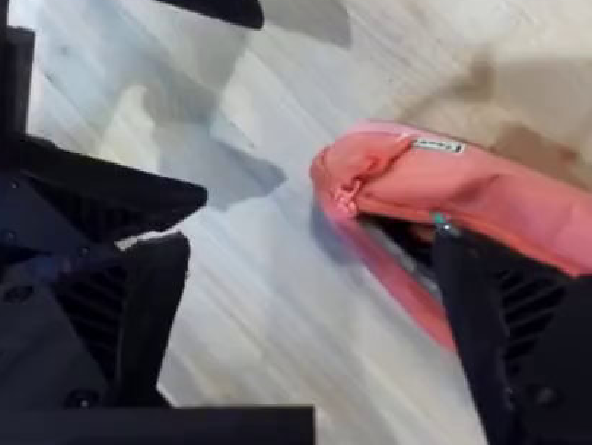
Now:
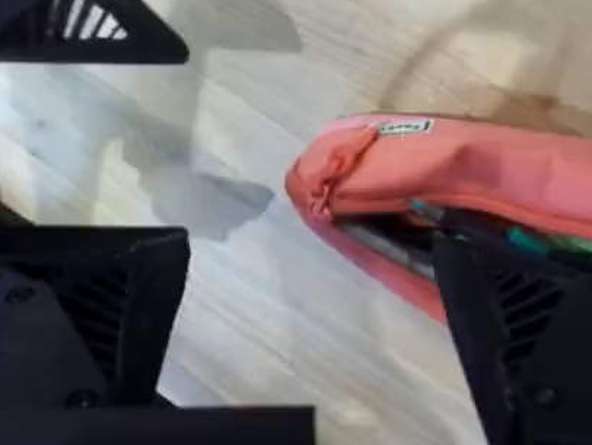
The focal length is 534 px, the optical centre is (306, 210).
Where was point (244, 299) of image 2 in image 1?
[229, 272]
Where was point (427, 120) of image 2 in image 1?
[458, 143]
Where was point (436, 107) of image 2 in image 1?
[465, 133]
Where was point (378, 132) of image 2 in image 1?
[411, 143]
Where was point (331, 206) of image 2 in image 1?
[357, 202]
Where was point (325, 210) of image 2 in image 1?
[351, 205]
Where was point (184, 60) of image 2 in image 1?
[259, 26]
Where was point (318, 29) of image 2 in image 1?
[371, 31]
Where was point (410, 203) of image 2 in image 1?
[432, 217]
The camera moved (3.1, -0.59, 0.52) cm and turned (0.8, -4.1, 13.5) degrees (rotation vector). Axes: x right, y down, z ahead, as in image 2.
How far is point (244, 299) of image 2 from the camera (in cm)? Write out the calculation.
Same point in image 1: (229, 272)
Lens distortion: small
Without the rotation = (229, 272) rotated by (-0.8, 4.1, -13.5) degrees = (285, 291)
Shift in x = 285 - 244 = 41 px
Pixels from centre = 285 - 306 = -21 px
Depth = (focal length × move right - pixels from centre × move ahead) / shift = (534 × 3.1 - (-21) × 0.52) / 41 = (1655.4 - (-10.92)) / 41 = 1666.32 / 41 = 40.6 cm
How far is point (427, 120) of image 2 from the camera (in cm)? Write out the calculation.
Same point in image 1: (458, 143)
Lens distortion: small
Without the rotation = (458, 143) rotated by (-0.8, 4.1, -13.5) degrees = (480, 110)
Shift in x = 480 - 427 = 53 px
Pixels from centre = 480 - 306 = 174 px
Depth = (focal length × move right - pixels from centre × move ahead) / shift = (534 × 3.1 - 174 × 0.52) / 53 = (1655.4 - 90.48) / 53 = 1564.92 / 53 = 29.5 cm
